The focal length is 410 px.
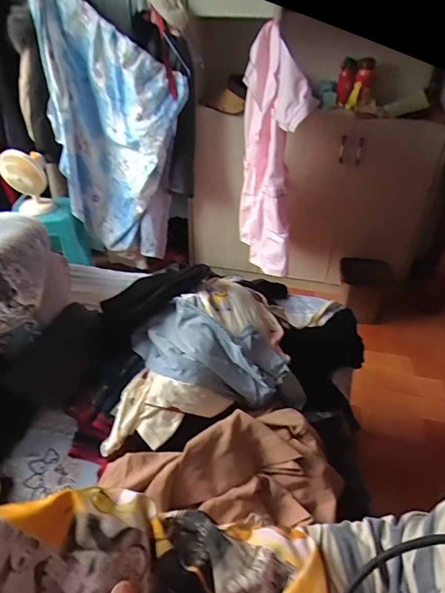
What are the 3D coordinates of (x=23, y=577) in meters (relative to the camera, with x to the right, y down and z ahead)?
(-0.137, 0.193, 0.284)

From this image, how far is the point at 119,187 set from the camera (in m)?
1.938

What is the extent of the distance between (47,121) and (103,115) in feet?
0.798

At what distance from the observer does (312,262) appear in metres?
1.963

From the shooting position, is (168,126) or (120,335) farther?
(168,126)

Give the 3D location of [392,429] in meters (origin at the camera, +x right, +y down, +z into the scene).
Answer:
(0.587, 0.462, 1.429)

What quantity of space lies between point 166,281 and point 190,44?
48.83 inches

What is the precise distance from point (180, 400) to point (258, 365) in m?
0.169

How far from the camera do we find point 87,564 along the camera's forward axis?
297 mm

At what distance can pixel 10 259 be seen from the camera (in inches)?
30.85

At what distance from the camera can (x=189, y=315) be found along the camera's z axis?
88.0 centimetres

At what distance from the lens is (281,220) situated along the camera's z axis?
4.696 ft

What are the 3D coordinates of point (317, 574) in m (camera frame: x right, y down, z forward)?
(0.070, 0.204, 0.304)

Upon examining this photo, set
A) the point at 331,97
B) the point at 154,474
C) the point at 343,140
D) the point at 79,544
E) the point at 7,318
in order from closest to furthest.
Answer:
the point at 79,544, the point at 154,474, the point at 7,318, the point at 343,140, the point at 331,97

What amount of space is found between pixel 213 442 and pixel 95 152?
5.258 feet

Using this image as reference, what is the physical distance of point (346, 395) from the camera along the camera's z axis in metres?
0.982

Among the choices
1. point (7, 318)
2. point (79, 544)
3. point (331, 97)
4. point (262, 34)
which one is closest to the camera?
point (79, 544)

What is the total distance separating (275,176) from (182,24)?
803mm

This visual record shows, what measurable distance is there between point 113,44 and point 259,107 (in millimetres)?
719

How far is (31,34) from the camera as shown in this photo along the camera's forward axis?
1.695 metres

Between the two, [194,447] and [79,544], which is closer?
[79,544]

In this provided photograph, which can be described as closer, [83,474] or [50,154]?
[83,474]

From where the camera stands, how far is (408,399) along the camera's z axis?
1552 millimetres
